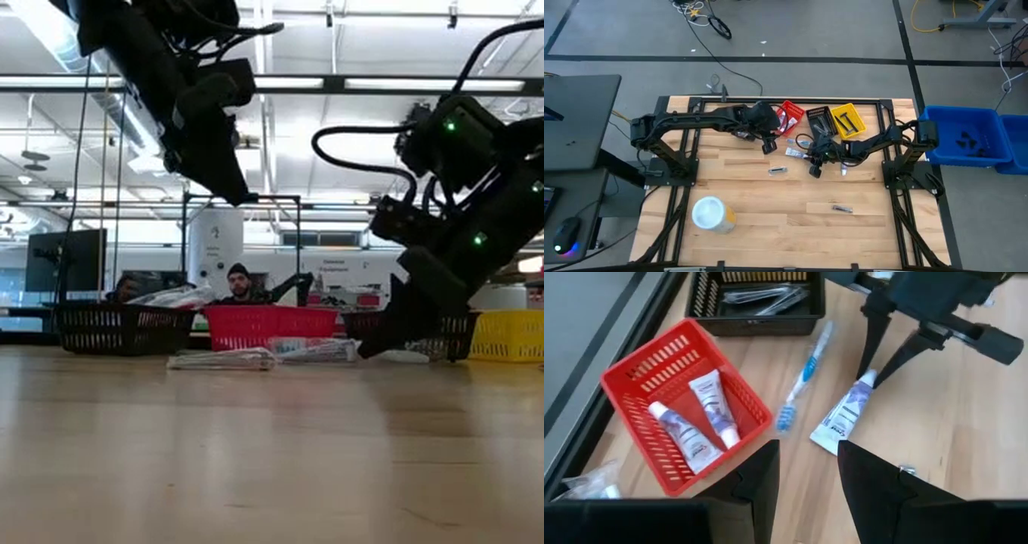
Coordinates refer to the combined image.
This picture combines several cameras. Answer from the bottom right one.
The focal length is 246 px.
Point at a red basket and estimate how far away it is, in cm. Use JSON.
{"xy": [688, 403], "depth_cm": 28.8}
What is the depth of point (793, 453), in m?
0.266
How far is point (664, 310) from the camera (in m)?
0.325
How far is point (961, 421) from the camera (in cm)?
26.8
